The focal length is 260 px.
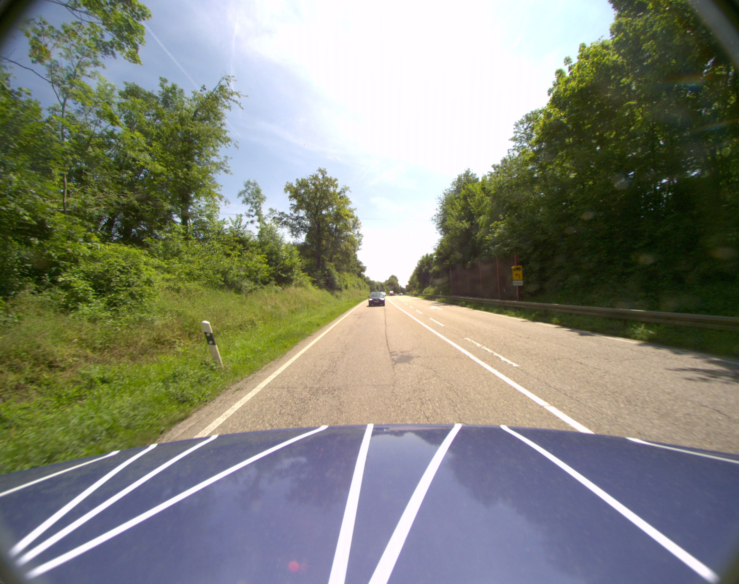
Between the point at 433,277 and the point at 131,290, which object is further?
the point at 433,277

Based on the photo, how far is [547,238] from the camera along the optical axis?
16.8 m

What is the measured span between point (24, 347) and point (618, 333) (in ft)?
46.9

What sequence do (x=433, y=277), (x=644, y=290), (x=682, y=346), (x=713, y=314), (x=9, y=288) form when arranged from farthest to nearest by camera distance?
(x=433, y=277) > (x=644, y=290) > (x=713, y=314) > (x=682, y=346) > (x=9, y=288)

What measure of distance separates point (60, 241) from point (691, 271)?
20.9 meters

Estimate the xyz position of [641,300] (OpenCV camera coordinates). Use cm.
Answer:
(1105, 21, 1061)

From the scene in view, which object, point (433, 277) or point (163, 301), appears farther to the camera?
point (433, 277)

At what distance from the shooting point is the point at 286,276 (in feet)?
69.3

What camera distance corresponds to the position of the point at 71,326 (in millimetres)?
5380

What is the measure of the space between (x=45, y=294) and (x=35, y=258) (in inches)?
44.7

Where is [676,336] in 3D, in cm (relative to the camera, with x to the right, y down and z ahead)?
(821, 112, 698)

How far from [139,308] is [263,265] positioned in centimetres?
1273

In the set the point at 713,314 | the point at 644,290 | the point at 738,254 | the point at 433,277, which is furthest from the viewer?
the point at 433,277

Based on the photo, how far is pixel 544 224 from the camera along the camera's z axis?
52.3 feet

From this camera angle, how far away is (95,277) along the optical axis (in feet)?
21.9

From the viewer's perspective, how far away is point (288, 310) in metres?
16.6

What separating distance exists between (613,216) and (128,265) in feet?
61.9

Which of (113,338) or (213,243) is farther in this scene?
(213,243)

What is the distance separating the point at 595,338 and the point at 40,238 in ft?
46.8

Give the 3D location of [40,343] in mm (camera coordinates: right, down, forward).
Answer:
(-5984, 875, 4693)

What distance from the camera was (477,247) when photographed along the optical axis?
30630mm

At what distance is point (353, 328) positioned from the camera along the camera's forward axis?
11981 millimetres

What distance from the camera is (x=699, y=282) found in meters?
9.81
